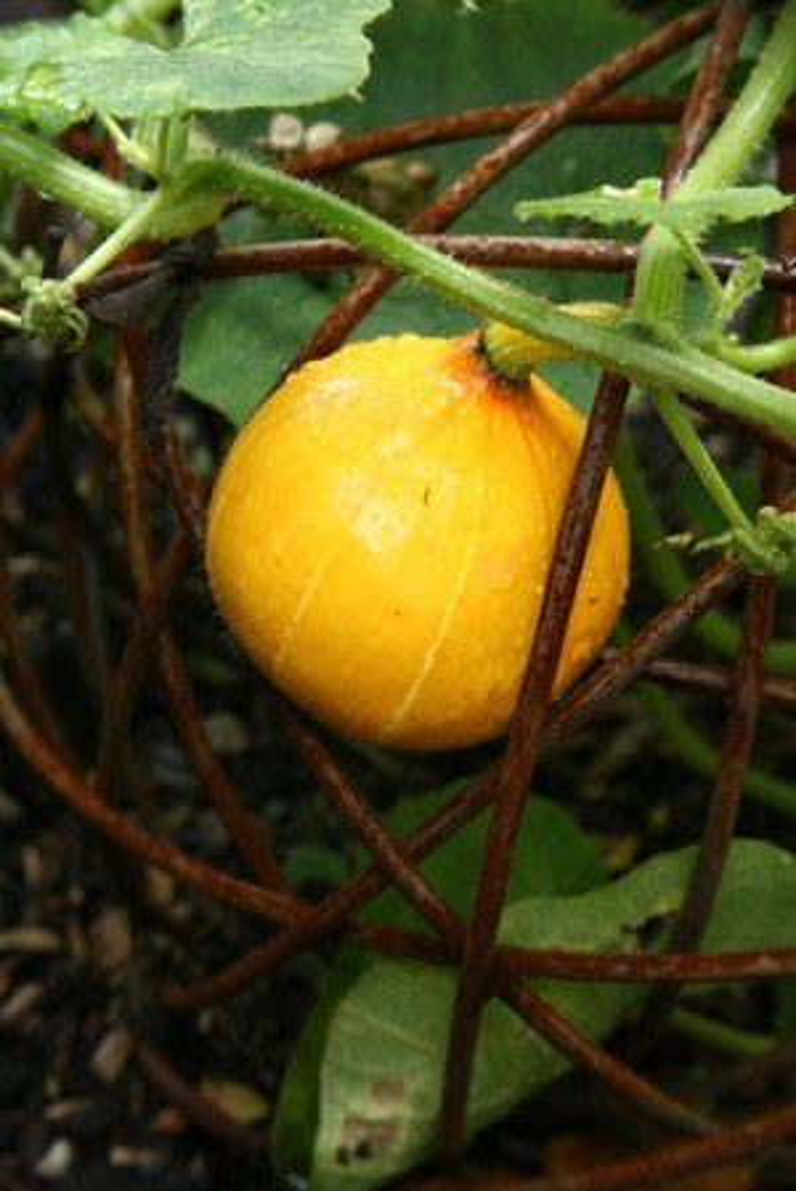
**Question:** The green stem at (720, 1035) width in mm?
**Answer:** 11mm

**Question:** As seen in the photo, which lies farther from the camera: the green leaf at (455, 881) or the round yellow fruit?
**Answer:** the green leaf

**Question:** Does the round yellow fruit measure less than 50mm from side to side? Yes or no?
**Answer:** no

**Question:** Distance from camera: which is greater, the fuzzy green stem at (699, 457) or the green stem at (720, 1035)?
**Answer:** the green stem

